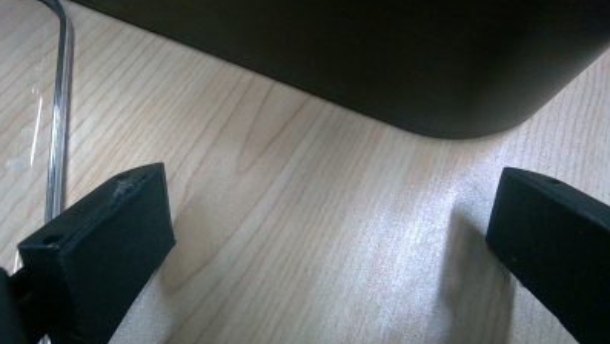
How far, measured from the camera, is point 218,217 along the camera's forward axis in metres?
0.10

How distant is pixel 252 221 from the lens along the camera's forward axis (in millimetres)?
97

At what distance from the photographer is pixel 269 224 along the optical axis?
97 millimetres

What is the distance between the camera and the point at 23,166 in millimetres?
102

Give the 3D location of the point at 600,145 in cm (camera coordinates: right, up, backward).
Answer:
(9.7, 0.9, -11.1)

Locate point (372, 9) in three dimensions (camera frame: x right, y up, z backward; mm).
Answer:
(16, 38, -77)

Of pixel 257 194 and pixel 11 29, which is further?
pixel 11 29

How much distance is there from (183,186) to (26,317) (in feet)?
0.17

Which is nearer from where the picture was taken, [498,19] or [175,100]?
[498,19]

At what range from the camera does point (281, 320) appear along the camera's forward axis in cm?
8.7

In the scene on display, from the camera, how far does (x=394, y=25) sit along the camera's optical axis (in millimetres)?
78

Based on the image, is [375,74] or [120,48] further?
[120,48]

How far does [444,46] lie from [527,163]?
5.6 centimetres

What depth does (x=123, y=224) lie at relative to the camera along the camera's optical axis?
6.7cm

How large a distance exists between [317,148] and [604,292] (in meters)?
0.07

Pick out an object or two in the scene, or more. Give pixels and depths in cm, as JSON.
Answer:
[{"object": "tray wall", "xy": [357, 52], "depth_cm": 9.0}]

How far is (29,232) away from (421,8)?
11.9 cm

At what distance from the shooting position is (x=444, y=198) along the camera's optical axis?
10.2cm
